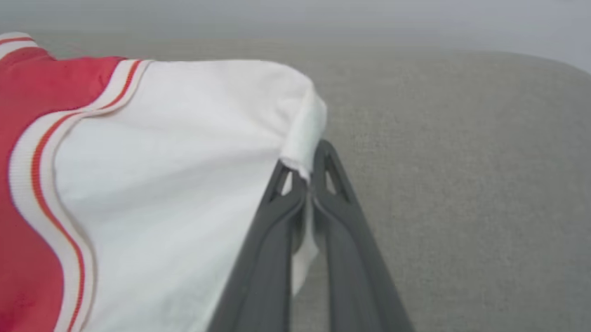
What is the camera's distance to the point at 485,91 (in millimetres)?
345

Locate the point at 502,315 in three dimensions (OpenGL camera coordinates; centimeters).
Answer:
(14.0, -10.1, -23.5)

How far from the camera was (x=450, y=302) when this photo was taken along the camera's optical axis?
23.8cm

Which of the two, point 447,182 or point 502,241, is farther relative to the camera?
point 447,182

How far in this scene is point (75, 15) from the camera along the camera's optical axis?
0.561m

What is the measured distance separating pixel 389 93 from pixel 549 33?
385mm

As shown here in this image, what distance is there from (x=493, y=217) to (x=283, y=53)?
256 mm

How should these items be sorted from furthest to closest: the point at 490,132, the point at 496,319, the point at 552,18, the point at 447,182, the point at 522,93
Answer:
the point at 552,18 → the point at 522,93 → the point at 490,132 → the point at 447,182 → the point at 496,319

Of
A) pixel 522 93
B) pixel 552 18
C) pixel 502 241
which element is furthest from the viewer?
pixel 552 18

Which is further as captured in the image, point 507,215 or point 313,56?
point 313,56

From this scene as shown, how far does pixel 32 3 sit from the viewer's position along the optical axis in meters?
0.546

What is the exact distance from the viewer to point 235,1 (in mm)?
513

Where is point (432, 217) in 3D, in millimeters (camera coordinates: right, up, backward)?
(105, -40, -267)

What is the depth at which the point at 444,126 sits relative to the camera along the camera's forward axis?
0.314m

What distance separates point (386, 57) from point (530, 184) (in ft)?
0.620

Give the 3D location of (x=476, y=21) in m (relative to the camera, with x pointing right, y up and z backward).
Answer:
(0.284, 0.227, -0.507)

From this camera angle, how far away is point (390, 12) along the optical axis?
0.507 metres

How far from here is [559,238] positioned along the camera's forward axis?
261 millimetres

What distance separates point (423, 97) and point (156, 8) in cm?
45.1

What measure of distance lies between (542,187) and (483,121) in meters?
0.076

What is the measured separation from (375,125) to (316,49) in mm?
125

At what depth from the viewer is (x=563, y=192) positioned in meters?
0.283

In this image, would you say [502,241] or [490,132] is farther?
[490,132]
